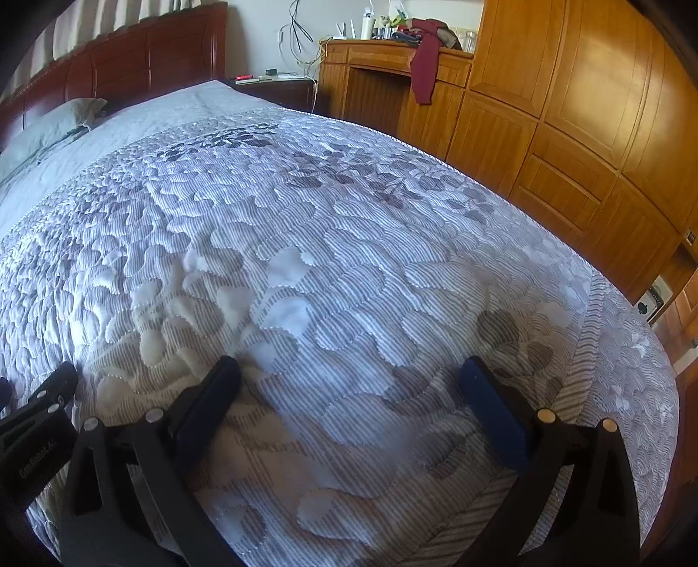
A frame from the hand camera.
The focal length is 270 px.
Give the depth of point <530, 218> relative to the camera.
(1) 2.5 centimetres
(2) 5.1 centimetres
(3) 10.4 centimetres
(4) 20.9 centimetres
4
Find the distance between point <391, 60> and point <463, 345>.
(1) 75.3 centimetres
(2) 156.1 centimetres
2
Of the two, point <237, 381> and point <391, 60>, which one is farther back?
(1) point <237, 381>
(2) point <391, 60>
2
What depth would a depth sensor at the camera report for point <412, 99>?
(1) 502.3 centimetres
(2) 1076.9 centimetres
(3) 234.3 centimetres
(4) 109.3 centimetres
4
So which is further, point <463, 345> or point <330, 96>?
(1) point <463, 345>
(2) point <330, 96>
2
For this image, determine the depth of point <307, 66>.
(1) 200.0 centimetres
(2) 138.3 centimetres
2
